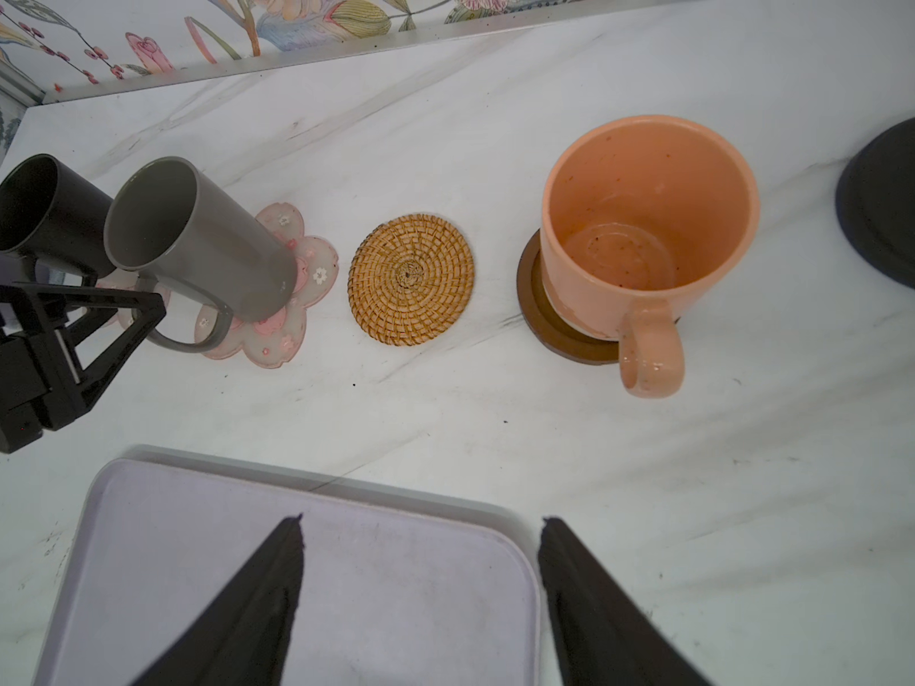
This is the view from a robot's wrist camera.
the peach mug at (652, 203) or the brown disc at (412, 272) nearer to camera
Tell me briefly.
The peach mug is in front.

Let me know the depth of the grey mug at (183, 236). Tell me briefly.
23.7cm or so.

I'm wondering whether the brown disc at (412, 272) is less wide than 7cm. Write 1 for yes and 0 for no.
0

